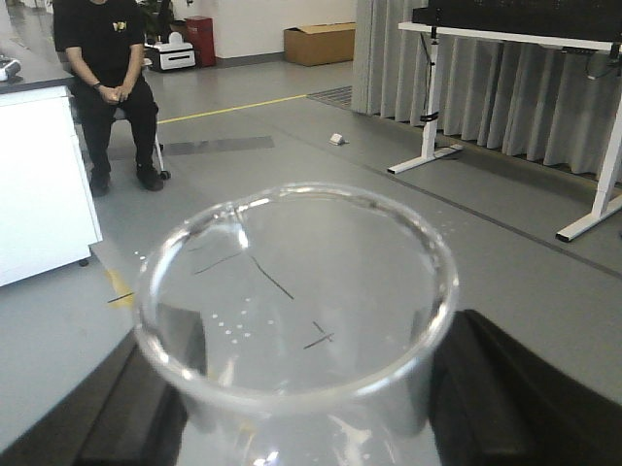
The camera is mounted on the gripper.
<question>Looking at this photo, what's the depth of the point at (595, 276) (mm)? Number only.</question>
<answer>1921</answer>
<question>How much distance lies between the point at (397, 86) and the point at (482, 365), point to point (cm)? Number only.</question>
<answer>370.4</answer>
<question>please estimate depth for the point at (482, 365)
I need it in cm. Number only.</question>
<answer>9.2</answer>
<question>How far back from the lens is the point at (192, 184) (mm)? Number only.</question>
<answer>2756</answer>
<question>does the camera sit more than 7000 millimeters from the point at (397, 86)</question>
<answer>No.</answer>
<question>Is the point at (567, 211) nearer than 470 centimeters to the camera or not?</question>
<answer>Yes.</answer>
